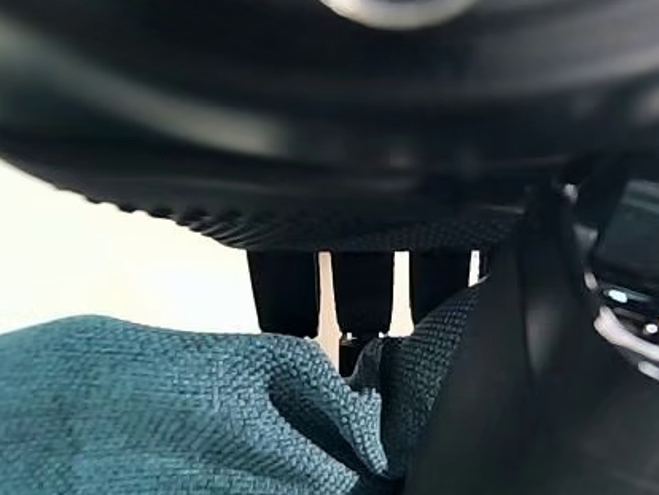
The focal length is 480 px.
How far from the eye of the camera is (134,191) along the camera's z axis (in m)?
0.07

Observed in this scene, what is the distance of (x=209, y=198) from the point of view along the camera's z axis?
71mm

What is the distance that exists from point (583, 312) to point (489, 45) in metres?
0.03

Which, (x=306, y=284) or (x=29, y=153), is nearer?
(x=29, y=153)

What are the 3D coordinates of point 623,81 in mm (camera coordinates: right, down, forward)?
(31, -18, 49)

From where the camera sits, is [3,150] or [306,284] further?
[306,284]

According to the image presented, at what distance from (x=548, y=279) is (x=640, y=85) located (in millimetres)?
23

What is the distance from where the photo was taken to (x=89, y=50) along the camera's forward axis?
58 millimetres

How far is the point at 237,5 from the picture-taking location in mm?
52

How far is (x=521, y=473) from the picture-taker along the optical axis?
0.06 meters

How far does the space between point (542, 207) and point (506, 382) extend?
0.02m

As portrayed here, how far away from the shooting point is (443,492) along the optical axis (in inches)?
2.62

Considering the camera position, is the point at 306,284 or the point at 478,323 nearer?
the point at 478,323

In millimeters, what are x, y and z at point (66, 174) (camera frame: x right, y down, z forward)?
(-32, -8, 67)

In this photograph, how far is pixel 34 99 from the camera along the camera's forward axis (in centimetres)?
6.1

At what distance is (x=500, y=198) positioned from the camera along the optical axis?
0.07 meters

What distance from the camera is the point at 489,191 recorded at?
6.5cm

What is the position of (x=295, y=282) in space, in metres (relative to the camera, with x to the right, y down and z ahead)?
(-0.008, 0.009, 0.120)

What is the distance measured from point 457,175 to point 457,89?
0.040ft
